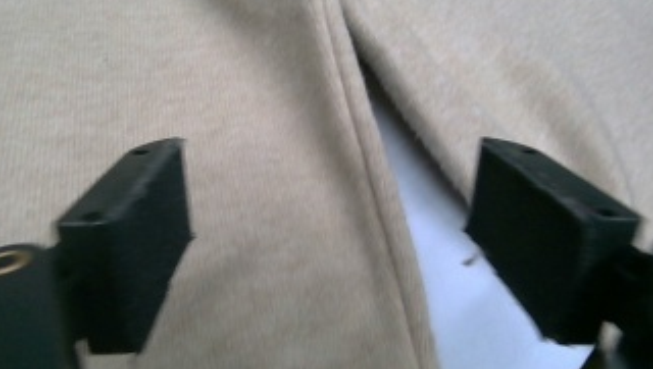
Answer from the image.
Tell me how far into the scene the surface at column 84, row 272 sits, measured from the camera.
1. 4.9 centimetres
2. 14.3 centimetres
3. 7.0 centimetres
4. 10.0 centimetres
3

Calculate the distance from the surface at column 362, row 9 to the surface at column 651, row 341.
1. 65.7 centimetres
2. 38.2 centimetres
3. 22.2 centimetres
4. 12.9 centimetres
4

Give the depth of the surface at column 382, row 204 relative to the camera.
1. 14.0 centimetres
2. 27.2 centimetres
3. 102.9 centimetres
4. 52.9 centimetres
1

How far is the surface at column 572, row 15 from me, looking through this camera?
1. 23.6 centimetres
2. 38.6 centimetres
1

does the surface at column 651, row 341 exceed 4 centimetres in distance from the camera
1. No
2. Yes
2

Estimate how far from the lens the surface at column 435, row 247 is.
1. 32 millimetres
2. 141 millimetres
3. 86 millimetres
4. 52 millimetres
2

